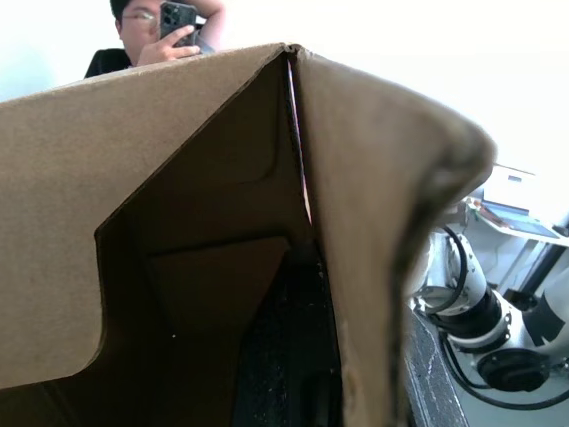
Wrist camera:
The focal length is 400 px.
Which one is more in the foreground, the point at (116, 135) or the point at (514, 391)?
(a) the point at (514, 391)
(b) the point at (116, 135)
b
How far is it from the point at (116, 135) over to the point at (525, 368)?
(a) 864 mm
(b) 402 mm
b
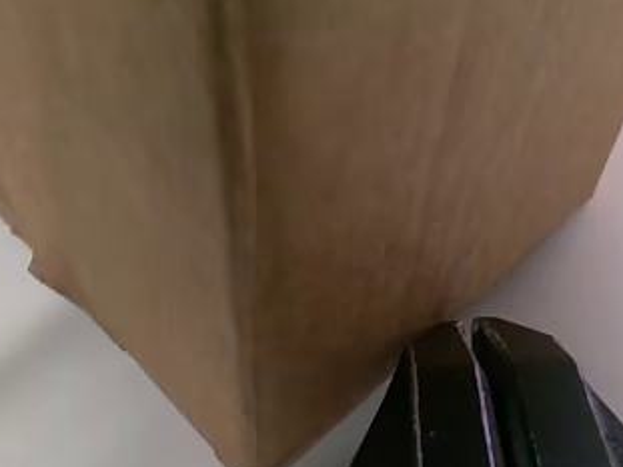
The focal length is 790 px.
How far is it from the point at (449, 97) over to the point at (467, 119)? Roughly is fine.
5 mm
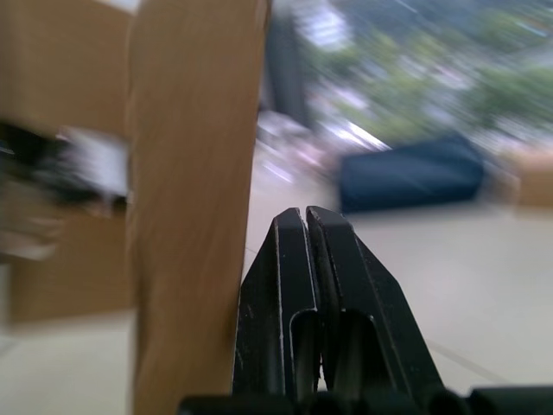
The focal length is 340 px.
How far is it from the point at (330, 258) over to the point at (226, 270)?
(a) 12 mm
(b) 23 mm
b
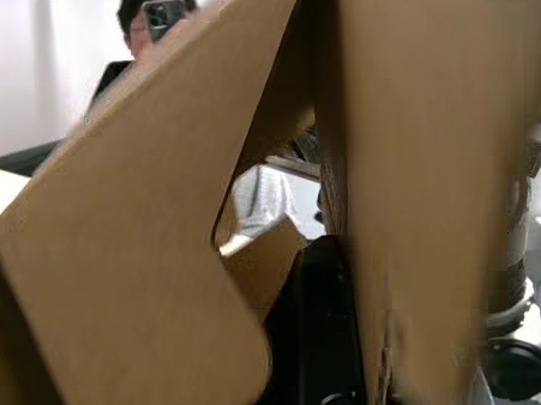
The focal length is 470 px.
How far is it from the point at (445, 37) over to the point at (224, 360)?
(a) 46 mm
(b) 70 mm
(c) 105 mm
a
